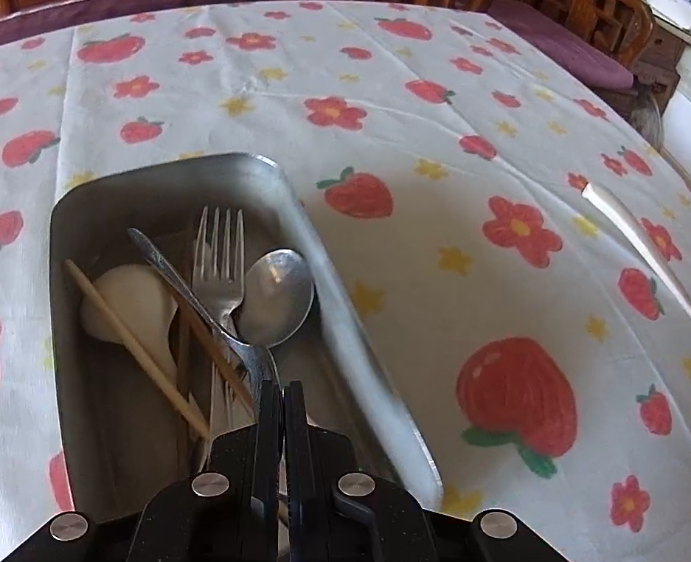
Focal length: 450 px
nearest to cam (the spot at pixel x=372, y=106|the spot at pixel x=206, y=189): The spot at pixel x=206, y=189
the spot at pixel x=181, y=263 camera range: 24.3 centimeters
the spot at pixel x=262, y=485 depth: 8.0 centimeters
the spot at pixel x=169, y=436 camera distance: 18.9 centimeters
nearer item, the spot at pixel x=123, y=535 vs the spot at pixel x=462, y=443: The spot at pixel x=123, y=535
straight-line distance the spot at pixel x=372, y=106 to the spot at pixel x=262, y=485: 37.8 centimeters
